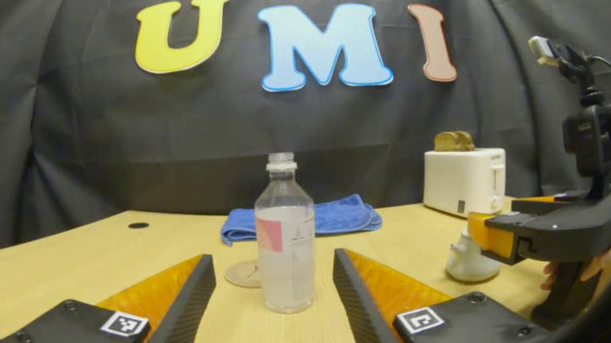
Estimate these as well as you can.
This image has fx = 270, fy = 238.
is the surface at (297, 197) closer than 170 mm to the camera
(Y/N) N
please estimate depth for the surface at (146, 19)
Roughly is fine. 607 mm
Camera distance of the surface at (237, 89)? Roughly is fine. 655 mm
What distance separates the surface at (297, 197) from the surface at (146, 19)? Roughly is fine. 864 mm
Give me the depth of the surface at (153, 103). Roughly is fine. 646 mm
